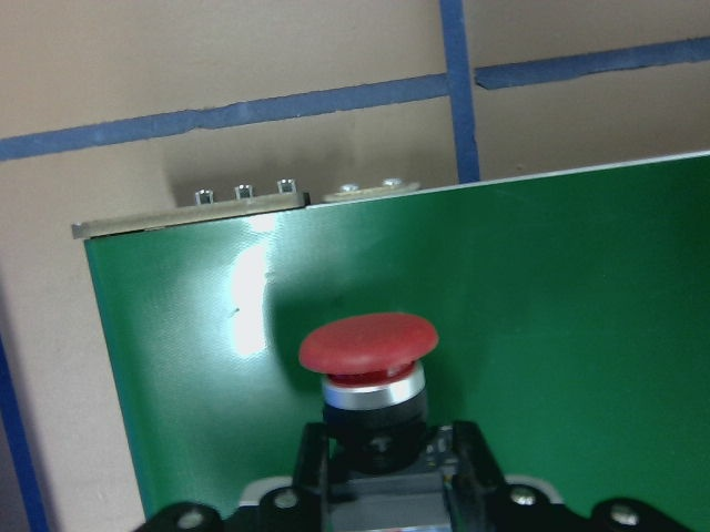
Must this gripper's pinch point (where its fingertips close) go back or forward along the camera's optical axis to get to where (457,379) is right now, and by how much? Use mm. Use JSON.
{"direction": "forward", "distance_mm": 19}

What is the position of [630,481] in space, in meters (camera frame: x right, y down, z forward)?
(0.097, 0.076, 0.182)

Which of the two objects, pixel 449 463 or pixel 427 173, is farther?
pixel 427 173

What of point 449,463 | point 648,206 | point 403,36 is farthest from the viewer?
point 403,36

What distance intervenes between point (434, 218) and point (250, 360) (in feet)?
0.26

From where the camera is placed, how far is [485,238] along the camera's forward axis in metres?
0.17

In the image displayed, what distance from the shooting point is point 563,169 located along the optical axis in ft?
0.77

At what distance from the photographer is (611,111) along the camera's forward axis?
232 millimetres

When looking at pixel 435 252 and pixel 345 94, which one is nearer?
pixel 435 252

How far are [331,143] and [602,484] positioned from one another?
0.17 m

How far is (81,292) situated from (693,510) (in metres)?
0.27

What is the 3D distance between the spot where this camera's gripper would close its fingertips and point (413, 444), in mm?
16

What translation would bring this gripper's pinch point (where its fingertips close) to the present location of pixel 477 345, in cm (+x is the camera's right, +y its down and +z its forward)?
(2.9, -3.1, 1.8)

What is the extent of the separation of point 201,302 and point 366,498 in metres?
0.09

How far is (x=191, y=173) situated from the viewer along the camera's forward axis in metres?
0.24

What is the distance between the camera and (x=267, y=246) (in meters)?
0.17

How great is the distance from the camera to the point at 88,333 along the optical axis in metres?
0.25

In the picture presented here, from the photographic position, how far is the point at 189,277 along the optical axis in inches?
6.93

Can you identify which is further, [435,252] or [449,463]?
[435,252]

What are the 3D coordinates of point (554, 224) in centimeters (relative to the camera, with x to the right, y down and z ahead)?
(6.6, -1.5, 17.2)

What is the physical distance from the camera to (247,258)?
17.5 cm

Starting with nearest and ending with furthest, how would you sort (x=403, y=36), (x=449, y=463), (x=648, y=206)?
(x=449, y=463), (x=648, y=206), (x=403, y=36)

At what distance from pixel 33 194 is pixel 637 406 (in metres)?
0.27

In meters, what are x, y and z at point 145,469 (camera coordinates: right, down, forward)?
(-0.076, 0.072, 0.184)

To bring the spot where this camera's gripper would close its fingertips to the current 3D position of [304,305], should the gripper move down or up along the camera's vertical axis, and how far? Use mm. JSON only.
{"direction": "up", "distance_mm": 45}

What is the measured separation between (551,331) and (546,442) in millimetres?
40

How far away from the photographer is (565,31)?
22.7 centimetres
